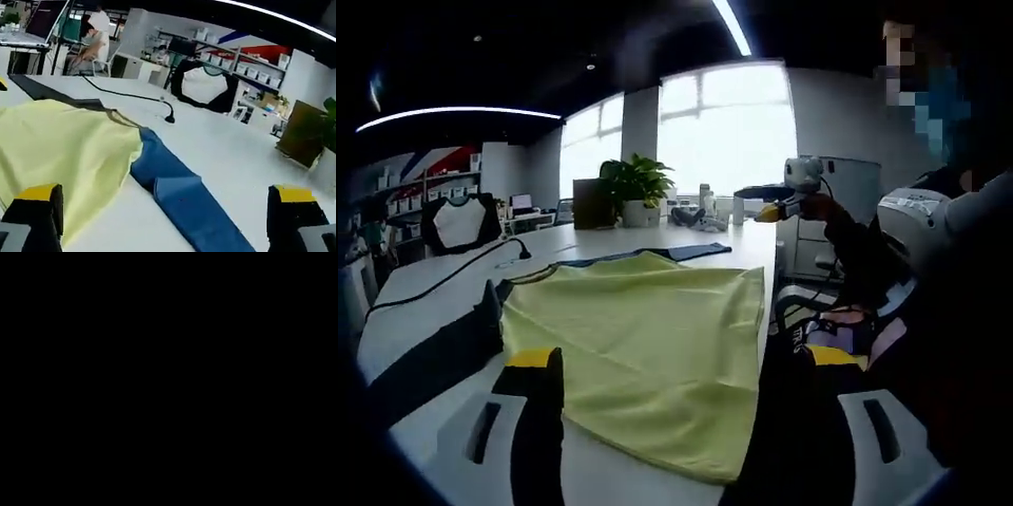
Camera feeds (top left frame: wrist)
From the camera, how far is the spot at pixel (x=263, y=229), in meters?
0.277 meters.
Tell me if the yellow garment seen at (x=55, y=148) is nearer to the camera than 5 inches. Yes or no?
No.
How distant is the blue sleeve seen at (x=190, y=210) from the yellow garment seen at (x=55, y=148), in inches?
10.2 inches.
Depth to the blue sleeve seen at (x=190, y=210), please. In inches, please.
11.3 inches.
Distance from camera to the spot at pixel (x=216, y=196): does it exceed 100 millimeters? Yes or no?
Yes.
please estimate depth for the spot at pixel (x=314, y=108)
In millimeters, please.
670 millimeters.
